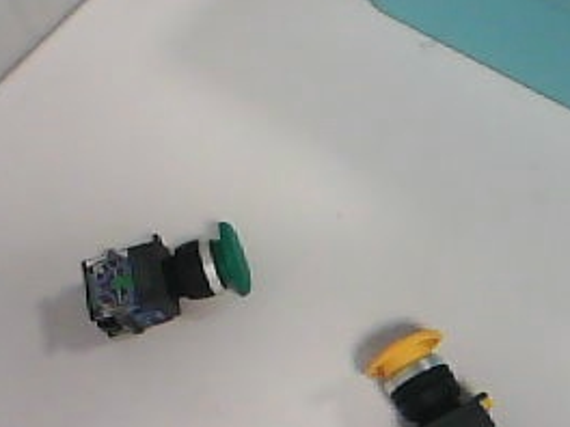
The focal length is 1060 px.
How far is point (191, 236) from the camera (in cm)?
53.8
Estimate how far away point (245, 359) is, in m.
0.508
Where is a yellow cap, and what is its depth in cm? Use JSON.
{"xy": [409, 350], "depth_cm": 46.4}
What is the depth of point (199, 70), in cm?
57.3
